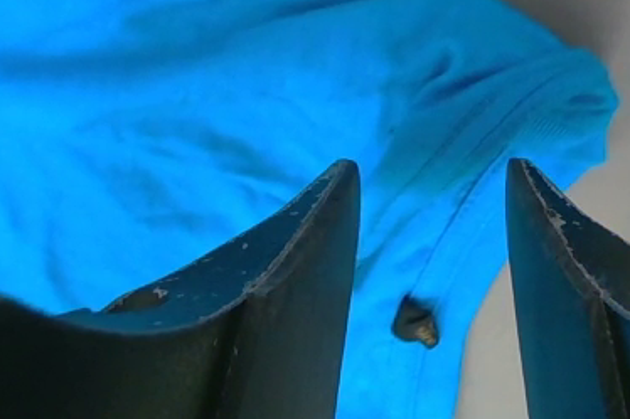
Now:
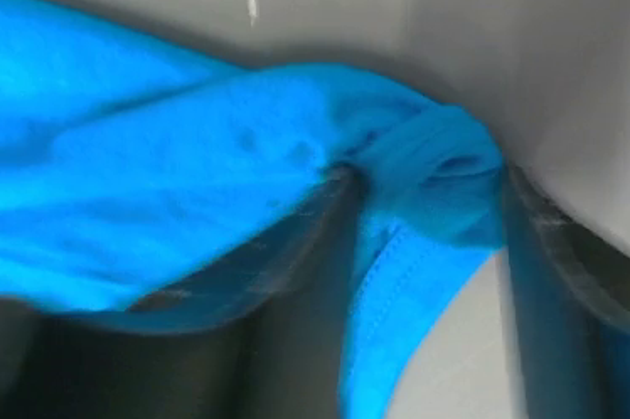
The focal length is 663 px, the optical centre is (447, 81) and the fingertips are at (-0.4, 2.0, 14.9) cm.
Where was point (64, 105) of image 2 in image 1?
[238, 6]
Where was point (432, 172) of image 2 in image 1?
[558, 104]
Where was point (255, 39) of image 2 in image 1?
out of view
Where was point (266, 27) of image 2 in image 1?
out of view
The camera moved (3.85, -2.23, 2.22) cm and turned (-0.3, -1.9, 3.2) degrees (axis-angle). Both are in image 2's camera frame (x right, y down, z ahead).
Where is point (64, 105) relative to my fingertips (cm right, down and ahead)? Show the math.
In image 1: (238, 6)
Lens distortion: small
Corrected for the turn = (238, 6) rotated by (0.3, 1.9, -3.2) degrees = (258, 14)
Disparity in x = 258 − 64 = 194 px
Pixels from centre = 258 − 447 = -189 px
Depth = (focal length × move right − pixels from centre × move ahead) ÷ disparity = (663 × 3.85 − (-189) × 2.22) ÷ 194 = (2552.55 − (-419.58)) ÷ 194 = 2972.13 ÷ 194 = 15.3 cm
Right of the camera ≈ -9.0 cm
Down from the camera ≈ 0.6 cm
From the fingertips = (right, down, depth) − fingertips = (-9.0, 0.6, 15.3) − (-0.4, 2.0, 14.9) = (-8.6, -1.4, 0.4) cm
If I closed now, would that point be between the fingertips? no
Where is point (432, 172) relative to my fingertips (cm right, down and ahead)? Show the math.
In image 1: (558, 104)
Lens distortion: small
Corrected for the turn = (558, 104) rotated by (0.3, 1.9, -3.2) degrees = (582, 94)
Disparity in x = 582 − 432 = 150 px
Pixels from centre = 582 − 447 = 135 px
Depth = (focal length × move right − pixels from centre × move ahead) ÷ disparity = (663 × 3.85 − 135 × 2.22) ÷ 150 = (2552.55 − 299.7) ÷ 150 = 2252.85 ÷ 150 = 15.0 cm
Right of the camera = (x − centre x) × depth ÷ focal length = (432 − 447) × 15.0 ÷ 663 = -0.3 cm
Down from the camera = (y − centre y) × depth ÷ focal length = (172 − 81) × 15.0 ÷ 663 = 2.1 cm
From the fingertips = (right, down, depth) − fingertips = (-0.3, 2.1, 15.0) − (-0.4, 2.0, 14.9) = (0.1, 0.1, 0.1) cm
If I closed now, would that point be between the fingertips? yes
